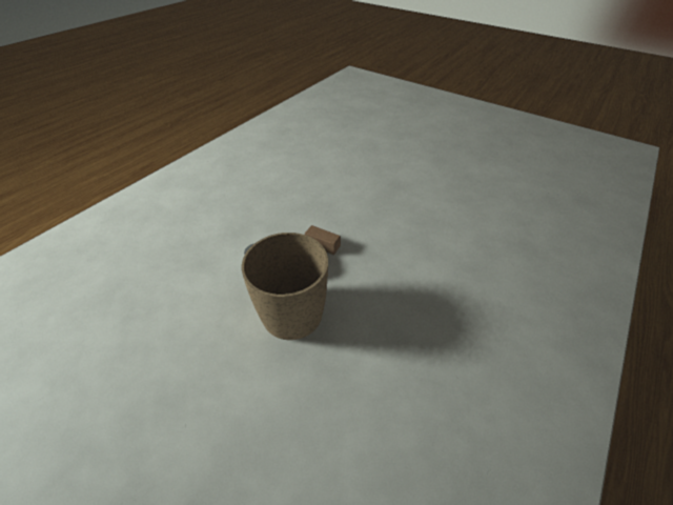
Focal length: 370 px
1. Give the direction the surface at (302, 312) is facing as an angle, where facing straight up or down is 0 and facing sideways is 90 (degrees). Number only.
86
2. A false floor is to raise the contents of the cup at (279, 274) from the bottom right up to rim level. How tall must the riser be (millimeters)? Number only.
100
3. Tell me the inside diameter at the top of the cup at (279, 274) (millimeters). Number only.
92
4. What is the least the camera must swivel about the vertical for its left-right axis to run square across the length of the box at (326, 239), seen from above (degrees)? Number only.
62
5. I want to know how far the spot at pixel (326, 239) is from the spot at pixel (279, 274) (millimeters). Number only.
100
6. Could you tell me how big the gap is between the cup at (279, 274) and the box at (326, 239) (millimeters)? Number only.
75
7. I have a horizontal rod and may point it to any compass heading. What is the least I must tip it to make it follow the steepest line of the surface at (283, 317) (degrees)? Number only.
86
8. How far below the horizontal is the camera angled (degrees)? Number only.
46
